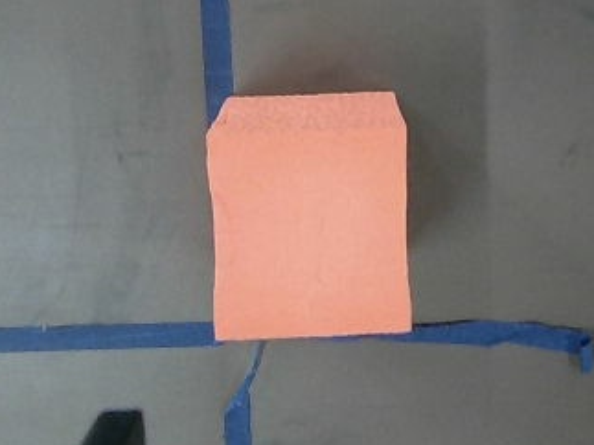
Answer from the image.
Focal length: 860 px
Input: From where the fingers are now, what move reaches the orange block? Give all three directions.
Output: 21 mm to the left; 31 mm up; 93 mm forward.
